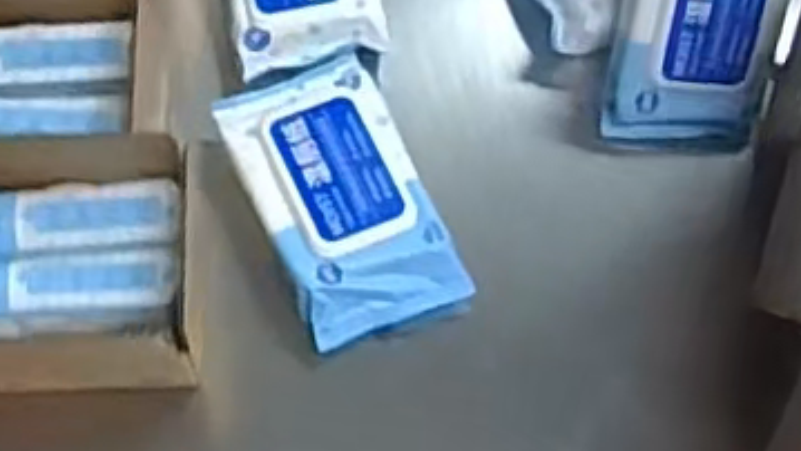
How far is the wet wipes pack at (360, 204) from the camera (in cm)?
79.6
